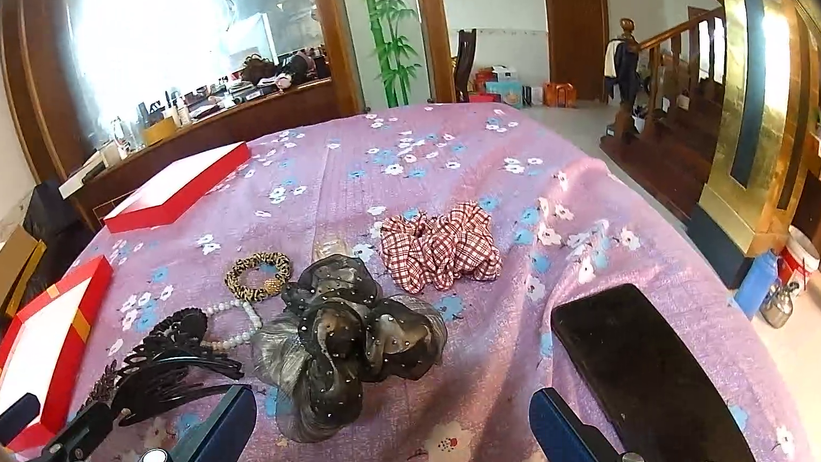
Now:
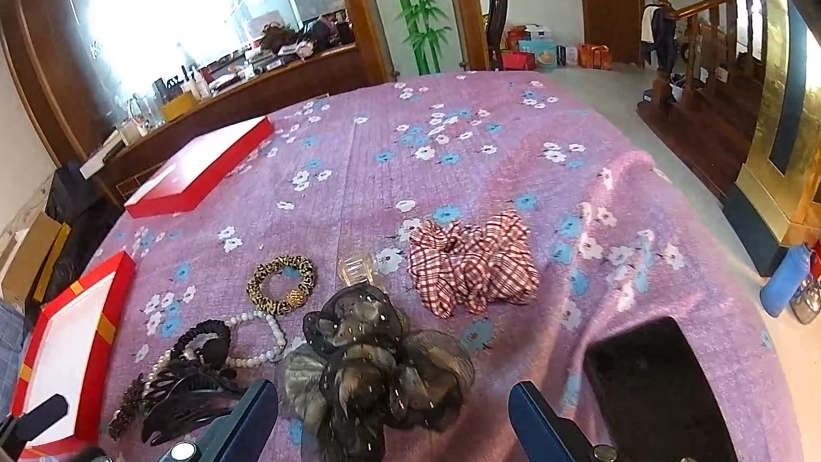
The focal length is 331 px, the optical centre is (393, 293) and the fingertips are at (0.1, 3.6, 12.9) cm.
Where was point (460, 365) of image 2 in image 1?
[432, 319]
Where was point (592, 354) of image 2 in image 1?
[559, 316]
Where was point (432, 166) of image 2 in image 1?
[401, 179]
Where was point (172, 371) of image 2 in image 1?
[147, 347]
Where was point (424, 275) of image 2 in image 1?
[395, 253]
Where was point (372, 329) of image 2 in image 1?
[348, 287]
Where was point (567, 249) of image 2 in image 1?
[526, 234]
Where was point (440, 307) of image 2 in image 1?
[411, 283]
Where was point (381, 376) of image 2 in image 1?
[357, 321]
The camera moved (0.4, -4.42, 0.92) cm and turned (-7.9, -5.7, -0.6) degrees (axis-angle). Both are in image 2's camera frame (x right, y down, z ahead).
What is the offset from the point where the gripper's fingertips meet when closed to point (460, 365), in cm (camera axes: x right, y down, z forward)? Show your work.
Match in image 1: (432, 319)
Lens distortion: small
Corrected for the turn = (432, 319) rotated by (7.9, 5.7, 0.6) degrees = (466, 274)
Parallax in y = 274 - 365 = -91 px
Pixels from centre = 274 - 293 = -19 px
Depth = (focal length * move down - pixels from centre * move ahead) / parallax = (331 * (-4.42) - (-19) * 0.92) / (-91) = (-1463.02 - (-17.48)) / (-91) = -1445.54 / (-91) = 15.9 cm
Right of the camera = (x - centre x) * depth / focal length = (460 - 393) * 15.9 / 331 = 3.2 cm
Down from the camera = (y - centre y) * depth / focal length = (365 - 293) * 15.9 / 331 = 3.5 cm
Offset = (right, down, depth) - fingertips = (3.2, 3.5, 15.9) - (0.1, 3.6, 12.9) = (3.1, -0.1, 3.0) cm
Between the fingers? no
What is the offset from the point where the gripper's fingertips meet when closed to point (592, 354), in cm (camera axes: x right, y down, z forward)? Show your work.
Match in image 1: (559, 316)
Lens distortion: too large to triangulate
Depth by eye: about 15.8 cm
Right of the camera: about 11.1 cm
Down from the camera: about 3.4 cm
Offset = (right, down, depth) - fingertips = (11.1, 3.4, 15.8) - (0.1, 3.6, 12.9) = (11.0, -0.2, 2.9) cm
Between the fingers? no
